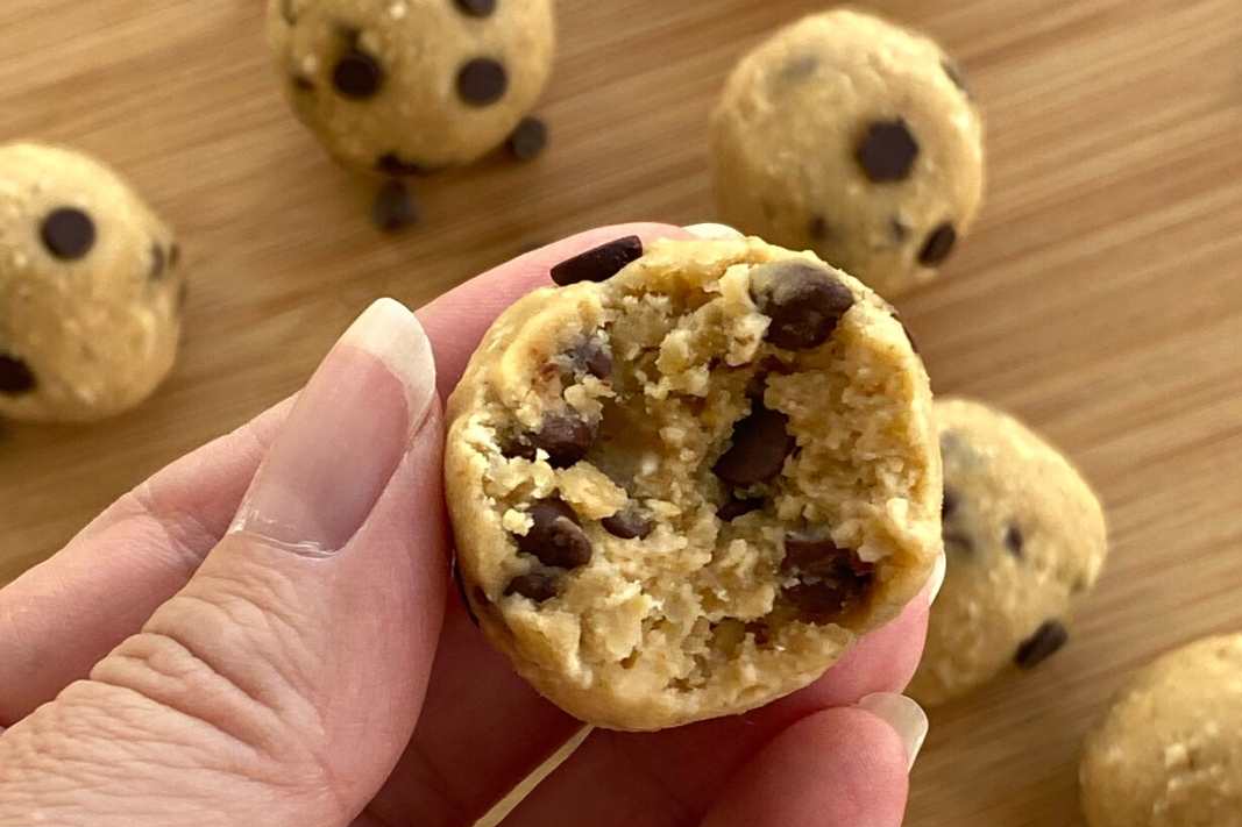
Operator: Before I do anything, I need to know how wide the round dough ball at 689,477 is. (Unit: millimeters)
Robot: The breadth of the round dough ball at 689,477 is about 39 mm.
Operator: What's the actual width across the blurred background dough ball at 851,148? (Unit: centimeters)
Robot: The true width of the blurred background dough ball at 851,148 is 3.2 cm.
